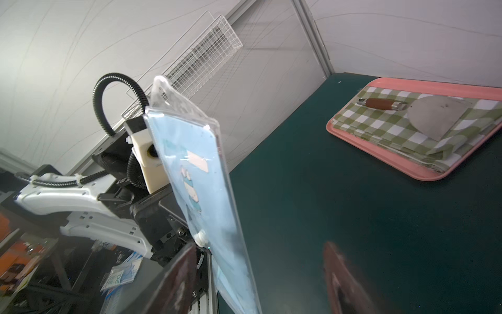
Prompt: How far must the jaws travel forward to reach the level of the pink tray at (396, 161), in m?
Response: approximately 0.266 meters

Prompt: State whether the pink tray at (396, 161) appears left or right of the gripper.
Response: right

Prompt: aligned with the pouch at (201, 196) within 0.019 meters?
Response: no

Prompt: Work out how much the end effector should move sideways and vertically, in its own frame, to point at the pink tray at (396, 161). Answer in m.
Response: right: 0.293 meters, down: 0.094 meters

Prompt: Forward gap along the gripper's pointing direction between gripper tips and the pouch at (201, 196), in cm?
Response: approximately 2.5 centimeters

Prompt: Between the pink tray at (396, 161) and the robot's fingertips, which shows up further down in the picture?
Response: the robot's fingertips

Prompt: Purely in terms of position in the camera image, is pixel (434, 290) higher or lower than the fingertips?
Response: lower

